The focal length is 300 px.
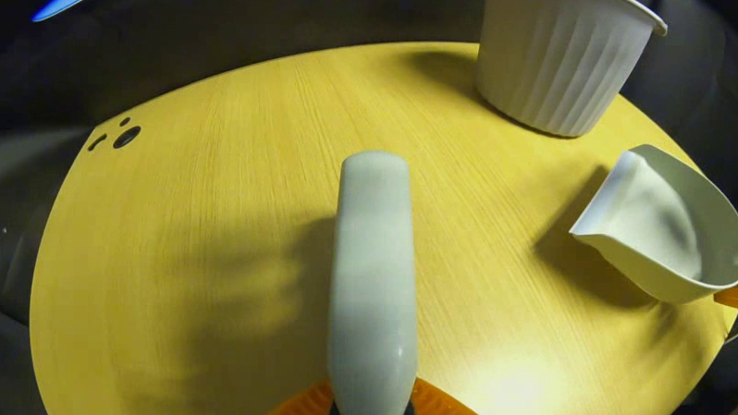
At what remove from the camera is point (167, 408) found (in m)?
0.13

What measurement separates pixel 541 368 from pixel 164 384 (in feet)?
0.92

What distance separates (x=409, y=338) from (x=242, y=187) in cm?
22.3

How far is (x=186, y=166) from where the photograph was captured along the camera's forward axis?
0.920 feet

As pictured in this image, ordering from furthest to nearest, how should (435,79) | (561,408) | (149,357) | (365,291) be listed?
(435,79)
(149,357)
(561,408)
(365,291)

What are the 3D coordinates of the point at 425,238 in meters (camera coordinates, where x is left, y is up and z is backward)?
(-0.043, -0.026, -0.221)

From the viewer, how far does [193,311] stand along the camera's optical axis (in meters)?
0.18

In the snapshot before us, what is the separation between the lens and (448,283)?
197mm

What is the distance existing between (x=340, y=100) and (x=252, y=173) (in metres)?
0.15

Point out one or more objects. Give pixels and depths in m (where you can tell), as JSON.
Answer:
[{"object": "small white broom", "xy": [370, 274], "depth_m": 0.103}, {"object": "bin", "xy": [559, 58], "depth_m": 0.225}, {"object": "wooden desktop", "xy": [193, 229], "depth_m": 0.228}, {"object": "dustpan", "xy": [665, 225]}]

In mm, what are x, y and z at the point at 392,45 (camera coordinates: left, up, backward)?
(-42, 339, -467)

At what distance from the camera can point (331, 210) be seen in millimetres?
237

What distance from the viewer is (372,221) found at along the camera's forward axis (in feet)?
0.39

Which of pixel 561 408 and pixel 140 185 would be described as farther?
pixel 140 185

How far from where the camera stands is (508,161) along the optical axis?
277 mm

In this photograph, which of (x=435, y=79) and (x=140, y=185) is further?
(x=435, y=79)

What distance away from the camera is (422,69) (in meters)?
0.40

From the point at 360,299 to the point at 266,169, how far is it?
0.21 metres
